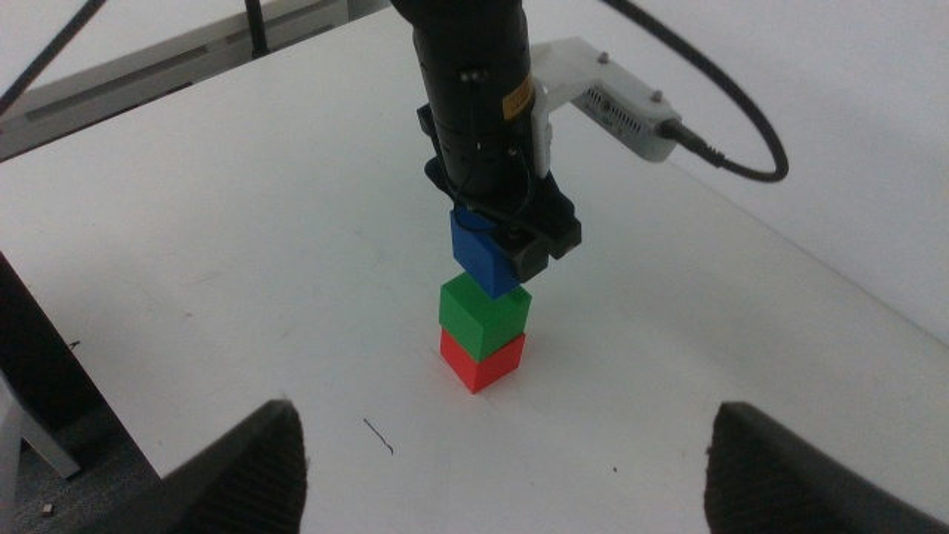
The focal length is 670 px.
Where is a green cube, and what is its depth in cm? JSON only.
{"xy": [482, 321], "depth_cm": 48.7}
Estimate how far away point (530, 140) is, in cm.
33.6
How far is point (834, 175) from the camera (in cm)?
64.9
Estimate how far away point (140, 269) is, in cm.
60.3
